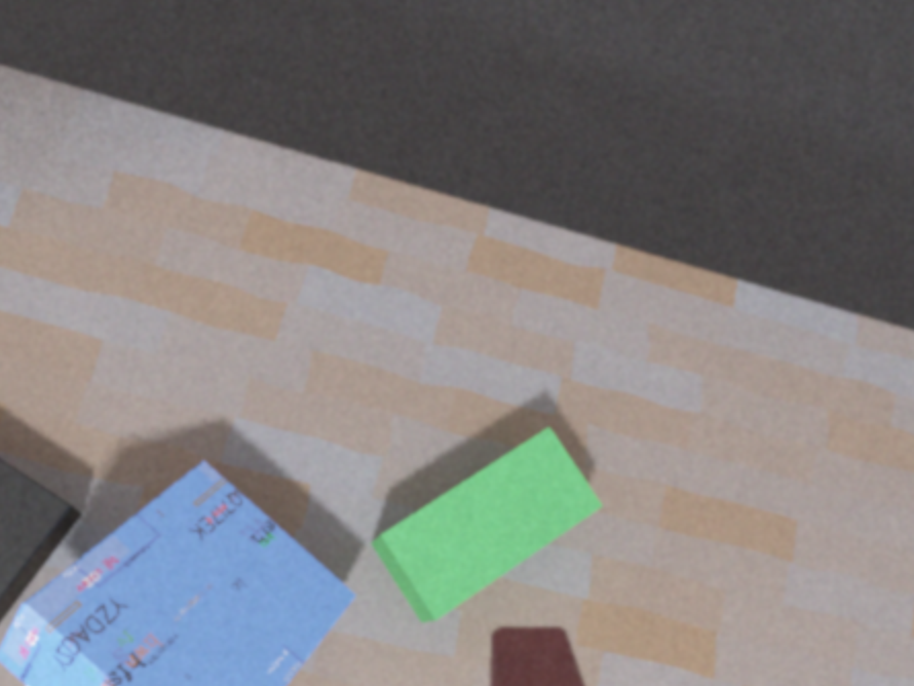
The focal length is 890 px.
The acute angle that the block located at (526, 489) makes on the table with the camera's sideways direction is 35°.
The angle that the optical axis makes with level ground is 66°.
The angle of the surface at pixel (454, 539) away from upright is 90°.
